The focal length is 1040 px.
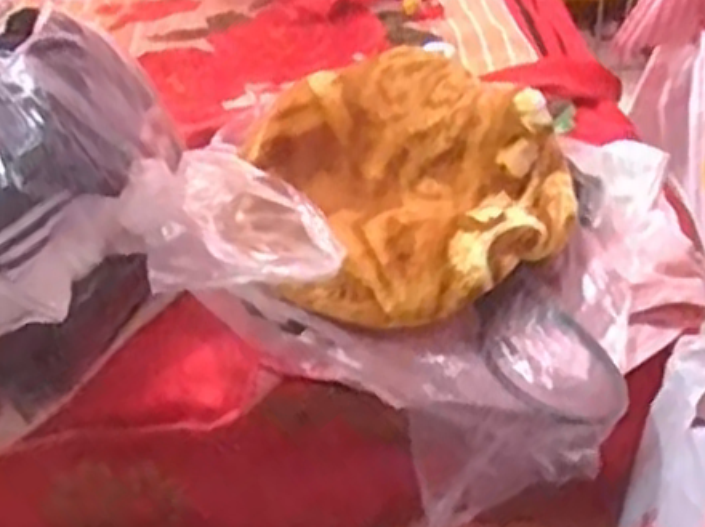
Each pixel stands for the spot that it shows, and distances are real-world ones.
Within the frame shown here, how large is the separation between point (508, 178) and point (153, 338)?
0.985 ft

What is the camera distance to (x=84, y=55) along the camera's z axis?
73.2 cm

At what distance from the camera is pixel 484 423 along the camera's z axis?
0.710 metres

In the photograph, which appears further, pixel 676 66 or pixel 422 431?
pixel 676 66

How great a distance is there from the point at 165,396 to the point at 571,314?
0.305m

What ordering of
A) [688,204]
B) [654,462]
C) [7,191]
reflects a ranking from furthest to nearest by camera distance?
[688,204]
[654,462]
[7,191]

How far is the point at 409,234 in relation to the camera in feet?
2.446

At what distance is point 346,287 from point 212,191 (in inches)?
4.54

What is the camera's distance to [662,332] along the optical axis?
2.510ft

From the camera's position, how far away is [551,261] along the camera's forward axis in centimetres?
79.2

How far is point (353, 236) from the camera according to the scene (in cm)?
75.4

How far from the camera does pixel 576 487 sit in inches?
34.25

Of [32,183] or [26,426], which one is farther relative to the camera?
[26,426]

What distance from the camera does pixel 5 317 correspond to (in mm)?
688

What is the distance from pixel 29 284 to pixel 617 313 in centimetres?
41.0

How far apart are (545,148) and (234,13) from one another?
612 mm

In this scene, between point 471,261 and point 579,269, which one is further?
point 579,269

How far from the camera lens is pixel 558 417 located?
2.299 feet

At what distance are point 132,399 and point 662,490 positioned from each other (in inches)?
15.50

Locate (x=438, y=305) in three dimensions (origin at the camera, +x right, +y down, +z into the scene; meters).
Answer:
(0.060, 0.029, 0.724)

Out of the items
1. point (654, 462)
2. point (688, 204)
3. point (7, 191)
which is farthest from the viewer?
point (688, 204)

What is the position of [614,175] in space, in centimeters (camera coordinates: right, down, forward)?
(23.1, -7.8, 90.7)

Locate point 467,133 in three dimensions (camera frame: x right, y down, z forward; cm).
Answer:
(9.1, -10.2, 82.2)
